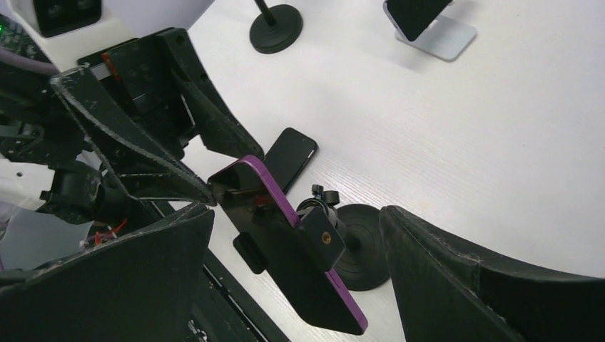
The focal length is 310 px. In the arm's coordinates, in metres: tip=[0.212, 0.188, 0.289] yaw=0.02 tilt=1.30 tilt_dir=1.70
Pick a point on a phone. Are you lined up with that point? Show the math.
Phone: pixel (290, 153)
Where the gripper would land if it went straight down: (322, 227)
Error right in the picture ≈ -0.117 m
Error up in the picture ≈ 0.174 m
Picture right, in the arm's axes = (cos(yaw), sin(yaw)) = (cos(0.02), sin(0.02)) = (1.000, 0.020)
Picture up, in the arm's axes = (-sin(yaw), cos(yaw)) = (-0.020, 1.000)
Move = error right * picture right + error up * picture up = -0.117 * (1.000, 0.020) + 0.174 * (-0.020, 1.000) = (-0.120, 0.172) m
Target = tip + move = (0.212, 0.188) + (-0.120, 0.172) = (0.092, 0.360) m
Length of the move = sqrt((-0.120)^2 + 0.172^2) = 0.210 m
Lined up (within 0.02 m)? 0.210 >= 0.02, so no
